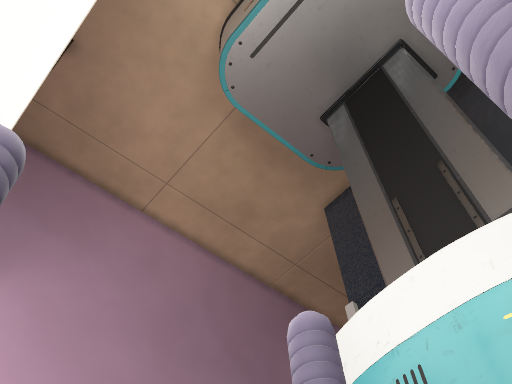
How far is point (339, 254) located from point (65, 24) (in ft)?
3.73

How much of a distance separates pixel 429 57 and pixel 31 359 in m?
1.14

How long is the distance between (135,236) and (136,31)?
2.095 ft

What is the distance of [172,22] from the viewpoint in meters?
1.33

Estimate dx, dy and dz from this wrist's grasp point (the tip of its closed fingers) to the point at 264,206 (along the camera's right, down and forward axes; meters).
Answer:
(0.033, 0.056, 1.572)

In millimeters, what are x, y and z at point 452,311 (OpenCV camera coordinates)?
(161, 98, 401)

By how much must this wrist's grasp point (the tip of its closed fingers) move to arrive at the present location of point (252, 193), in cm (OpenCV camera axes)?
(-0.9, 1.1, 153.8)

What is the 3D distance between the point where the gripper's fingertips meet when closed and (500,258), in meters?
0.34

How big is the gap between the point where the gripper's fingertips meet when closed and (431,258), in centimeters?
35.7

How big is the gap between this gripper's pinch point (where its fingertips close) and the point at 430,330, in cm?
32.8

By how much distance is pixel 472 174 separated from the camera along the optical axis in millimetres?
741

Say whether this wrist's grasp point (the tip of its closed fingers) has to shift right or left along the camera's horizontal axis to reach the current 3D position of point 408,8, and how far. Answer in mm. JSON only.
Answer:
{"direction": "right", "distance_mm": 36}

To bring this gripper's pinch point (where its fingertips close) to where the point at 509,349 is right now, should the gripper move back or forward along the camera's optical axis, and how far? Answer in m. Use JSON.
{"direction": "forward", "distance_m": 0.209}

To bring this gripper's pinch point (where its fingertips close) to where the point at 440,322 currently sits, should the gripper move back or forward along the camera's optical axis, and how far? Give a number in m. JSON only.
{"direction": "forward", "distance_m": 0.263}

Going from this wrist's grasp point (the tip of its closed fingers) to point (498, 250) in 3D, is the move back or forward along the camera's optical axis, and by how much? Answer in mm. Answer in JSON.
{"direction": "forward", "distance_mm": 268}

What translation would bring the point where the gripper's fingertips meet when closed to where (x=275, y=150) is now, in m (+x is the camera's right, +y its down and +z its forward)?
(0.066, -0.129, 1.443)

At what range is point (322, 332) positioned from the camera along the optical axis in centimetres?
16.2

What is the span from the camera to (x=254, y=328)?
169.8 cm

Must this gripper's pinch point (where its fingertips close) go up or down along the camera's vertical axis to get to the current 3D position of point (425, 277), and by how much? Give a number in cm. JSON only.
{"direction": "down", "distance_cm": 8.3}

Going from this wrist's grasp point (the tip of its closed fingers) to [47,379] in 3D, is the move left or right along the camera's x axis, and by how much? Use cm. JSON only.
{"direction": "left", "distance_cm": 45.5}
